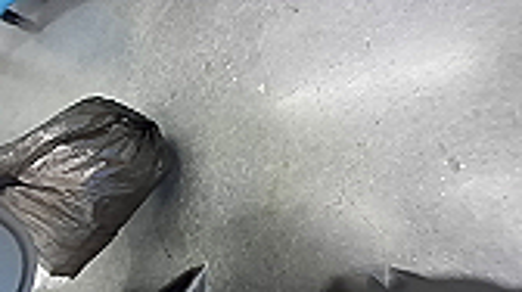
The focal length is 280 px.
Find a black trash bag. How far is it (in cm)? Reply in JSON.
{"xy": [85, 169], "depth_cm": 47.7}
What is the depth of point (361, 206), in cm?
45.1
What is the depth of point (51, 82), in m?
1.12
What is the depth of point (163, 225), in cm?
66.6
